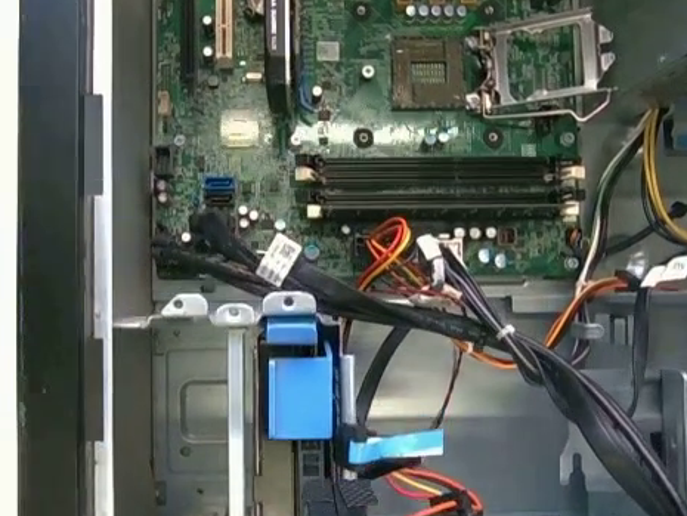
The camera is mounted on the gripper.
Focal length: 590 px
Question: what depth is pixel (241, 215) at
[cm] Tell me briefly.
Answer: Somewhere near 32.5 cm.

Question: Can you tell me which is farther away, pixel (135, 476) or pixel (446, 472)? Tell me briefly.
Answer: Pixel (446, 472) is farther.

Question: What distance is pixel (585, 283) from the camera at? [cm] Tell me briefly.
Answer: It's 33.1 cm away.

Question: What is the distance between pixel (504, 31) and pixel (209, 385), measured point to point? [cm] Tell me briefly.
Answer: Around 26.3 cm, point to point.

Question: what is distance of pixel (514, 151) to the camera
[cm] Tell me briefly.
Answer: The camera is 34.8 cm from pixel (514, 151).

Question: camera to pixel (209, 385) distance pls
[cm] Tell me briefly.
Answer: Approximately 33.4 cm.

Question: Tell me how far it is between pixel (514, 151) and pixel (135, 476). [cm] Tell me briefly.
Answer: Roughly 27.1 cm in a straight line.

